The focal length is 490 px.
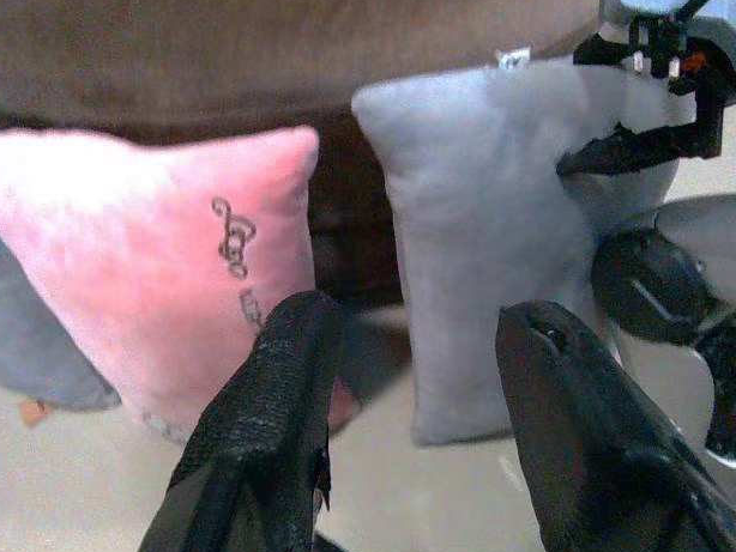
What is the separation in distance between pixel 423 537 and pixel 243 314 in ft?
1.082

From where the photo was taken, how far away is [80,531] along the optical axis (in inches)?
21.84

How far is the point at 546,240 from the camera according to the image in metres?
0.362

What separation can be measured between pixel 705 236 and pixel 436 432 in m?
0.347

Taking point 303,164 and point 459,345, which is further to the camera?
point 459,345

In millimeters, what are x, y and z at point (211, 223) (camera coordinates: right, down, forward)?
(-108, -36, 337)

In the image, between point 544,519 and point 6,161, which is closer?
point 544,519

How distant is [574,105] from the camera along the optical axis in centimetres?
31.6

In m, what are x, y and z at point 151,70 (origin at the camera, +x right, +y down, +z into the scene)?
(-0.163, -0.155, 0.368)

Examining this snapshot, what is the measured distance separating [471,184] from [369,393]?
0.365 m

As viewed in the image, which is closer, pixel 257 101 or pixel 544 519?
pixel 544 519

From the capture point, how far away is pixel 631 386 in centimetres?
6.8

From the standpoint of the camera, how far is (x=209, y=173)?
0.330 m

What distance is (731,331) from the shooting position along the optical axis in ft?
1.087

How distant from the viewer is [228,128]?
1.246ft

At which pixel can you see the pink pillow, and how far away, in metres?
(145, 258), 0.348 metres

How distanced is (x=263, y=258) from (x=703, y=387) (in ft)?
1.123

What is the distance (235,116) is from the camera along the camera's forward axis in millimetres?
373
